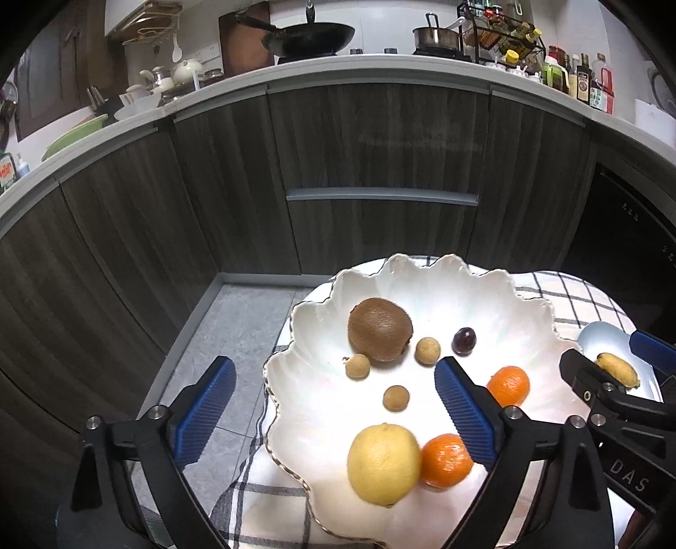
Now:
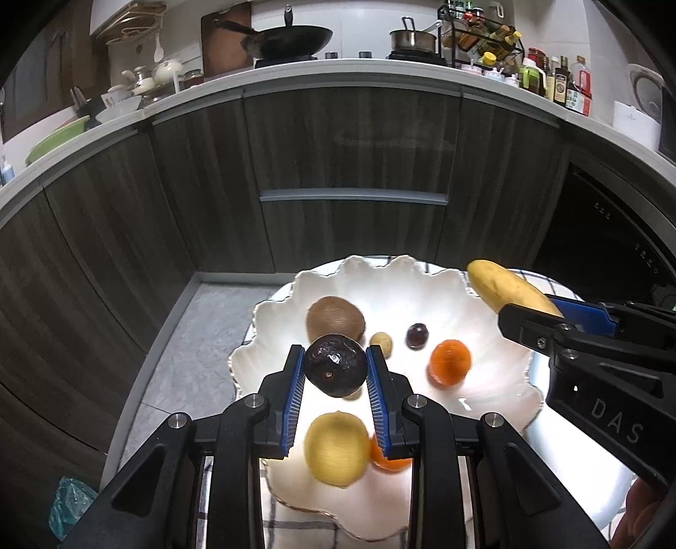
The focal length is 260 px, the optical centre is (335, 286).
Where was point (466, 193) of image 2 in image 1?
[497, 194]
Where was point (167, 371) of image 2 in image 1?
[187, 373]
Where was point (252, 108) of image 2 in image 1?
[277, 105]
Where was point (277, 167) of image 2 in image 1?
[305, 165]
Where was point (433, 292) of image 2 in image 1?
[480, 294]
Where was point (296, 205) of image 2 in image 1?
[324, 204]
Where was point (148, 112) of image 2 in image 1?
[169, 109]
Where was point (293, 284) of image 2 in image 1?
[334, 284]
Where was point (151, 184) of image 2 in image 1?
[173, 183]
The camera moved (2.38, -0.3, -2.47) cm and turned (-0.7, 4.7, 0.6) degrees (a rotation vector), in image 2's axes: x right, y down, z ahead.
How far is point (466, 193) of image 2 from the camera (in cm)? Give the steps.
Same point in image 1: (497, 194)
Lens distortion: too large to triangulate
Depth by eye ≈ 69.4 cm
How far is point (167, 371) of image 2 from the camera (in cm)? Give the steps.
Same point in image 1: (187, 373)
Lens distortion: too large to triangulate
Depth by eye ≈ 78.3 cm
